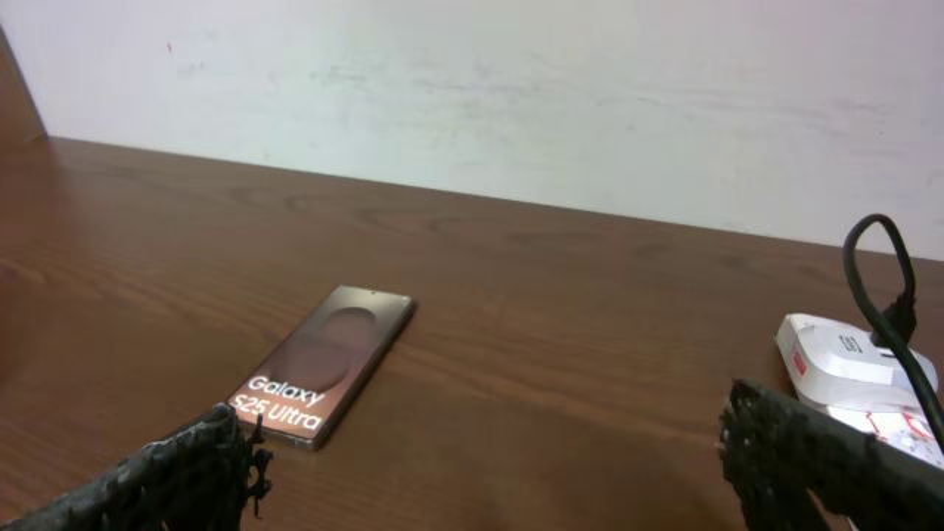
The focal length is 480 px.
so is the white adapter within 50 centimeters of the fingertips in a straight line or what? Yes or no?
Yes
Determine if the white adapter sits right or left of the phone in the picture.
Right
